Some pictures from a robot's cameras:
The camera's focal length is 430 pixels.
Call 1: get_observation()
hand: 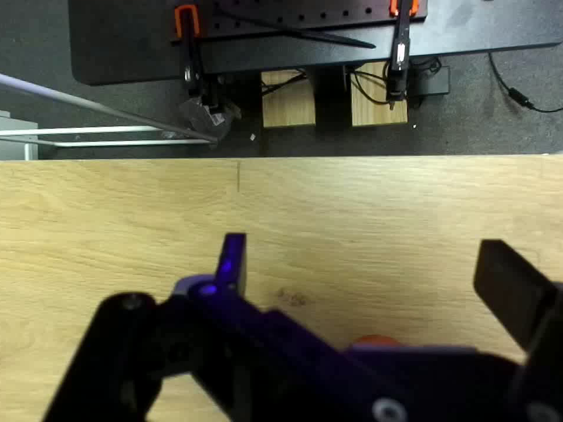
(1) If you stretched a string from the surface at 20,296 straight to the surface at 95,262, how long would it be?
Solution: Roughly 93 millimetres.
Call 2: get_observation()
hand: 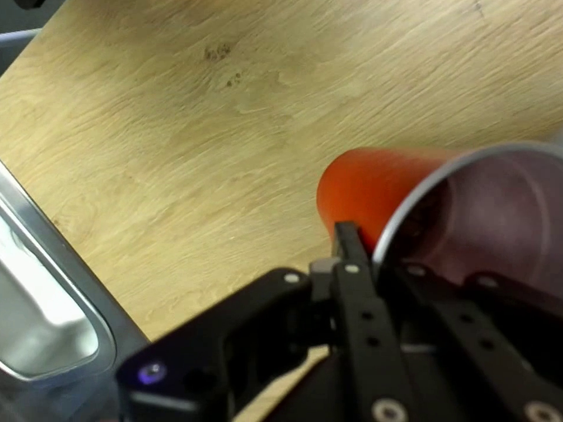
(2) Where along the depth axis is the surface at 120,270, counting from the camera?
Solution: The depth is 574 millimetres.
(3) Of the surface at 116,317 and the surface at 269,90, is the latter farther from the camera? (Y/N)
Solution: N
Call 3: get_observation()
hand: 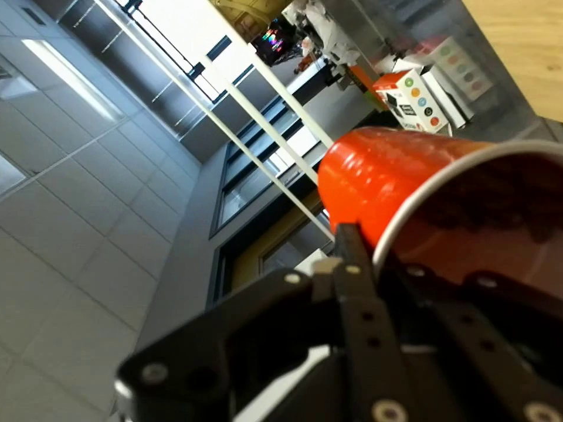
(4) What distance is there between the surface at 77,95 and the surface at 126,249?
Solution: ~1716 millimetres
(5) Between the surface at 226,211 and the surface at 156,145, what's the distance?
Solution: Around 1128 millimetres, point to point.
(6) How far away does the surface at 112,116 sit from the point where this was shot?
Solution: It's about 4137 millimetres away.
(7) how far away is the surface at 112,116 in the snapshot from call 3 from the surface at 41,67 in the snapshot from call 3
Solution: I get 732 millimetres.
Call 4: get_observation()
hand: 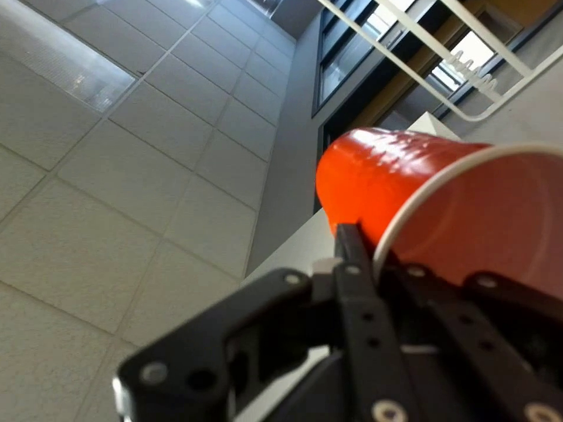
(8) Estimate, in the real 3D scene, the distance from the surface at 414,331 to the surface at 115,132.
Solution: Straight line: 2341 millimetres.
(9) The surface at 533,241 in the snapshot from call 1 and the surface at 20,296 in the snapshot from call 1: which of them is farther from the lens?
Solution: Looks like the surface at 20,296 in the snapshot from call 1.
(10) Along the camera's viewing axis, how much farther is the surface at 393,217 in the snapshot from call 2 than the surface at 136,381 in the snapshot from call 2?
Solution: Estimated 53 millimetres.
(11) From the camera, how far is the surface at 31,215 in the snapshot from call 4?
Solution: Depth: 1664 millimetres.
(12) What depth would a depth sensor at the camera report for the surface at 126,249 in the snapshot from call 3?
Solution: The camera is 2986 millimetres from the surface at 126,249 in the snapshot from call 3.
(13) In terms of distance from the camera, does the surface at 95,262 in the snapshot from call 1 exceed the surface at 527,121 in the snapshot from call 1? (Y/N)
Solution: N
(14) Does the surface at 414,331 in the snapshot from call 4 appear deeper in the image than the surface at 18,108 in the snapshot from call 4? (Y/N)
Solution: N
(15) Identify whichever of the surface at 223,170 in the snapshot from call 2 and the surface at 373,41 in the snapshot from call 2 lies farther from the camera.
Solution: That would be the surface at 223,170 in the snapshot from call 2.
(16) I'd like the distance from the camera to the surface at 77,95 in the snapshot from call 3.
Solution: 3810 millimetres.
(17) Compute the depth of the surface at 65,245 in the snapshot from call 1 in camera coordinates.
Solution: Somewhere near 420 millimetres.
